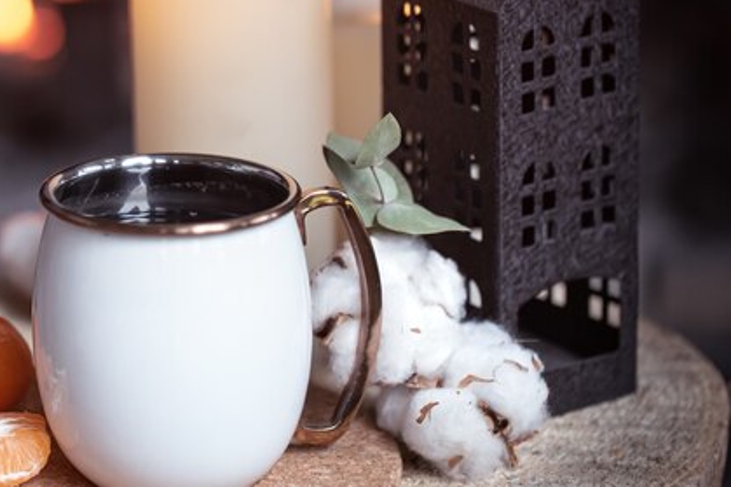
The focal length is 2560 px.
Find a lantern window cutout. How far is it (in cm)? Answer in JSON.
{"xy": [574, 318], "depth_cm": 98.6}
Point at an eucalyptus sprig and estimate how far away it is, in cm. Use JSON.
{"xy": [381, 182], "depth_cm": 91.8}
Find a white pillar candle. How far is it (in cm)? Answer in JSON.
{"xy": [232, 27], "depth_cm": 99.0}
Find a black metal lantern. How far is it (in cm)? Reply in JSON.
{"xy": [524, 102], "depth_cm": 91.8}
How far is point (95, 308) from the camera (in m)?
0.831
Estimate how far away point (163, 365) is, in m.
0.827
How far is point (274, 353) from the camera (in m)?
0.840
